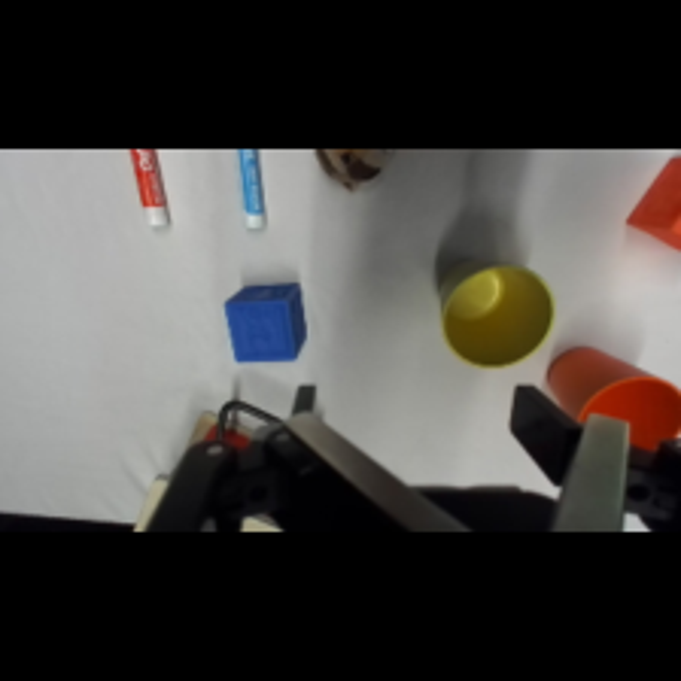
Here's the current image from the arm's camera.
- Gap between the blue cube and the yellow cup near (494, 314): 12 centimetres
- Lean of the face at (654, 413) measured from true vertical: 16 deg
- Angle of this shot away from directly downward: 21 deg
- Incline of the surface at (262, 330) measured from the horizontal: 1 deg
